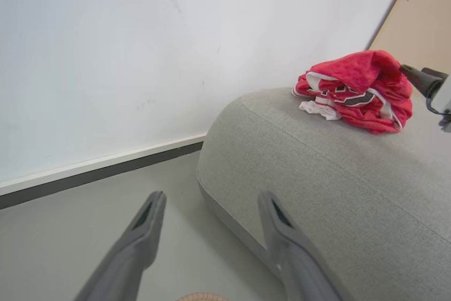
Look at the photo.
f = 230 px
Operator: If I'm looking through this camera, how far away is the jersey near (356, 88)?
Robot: about 358 mm
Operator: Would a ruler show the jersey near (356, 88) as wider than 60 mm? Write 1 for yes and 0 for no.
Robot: 1
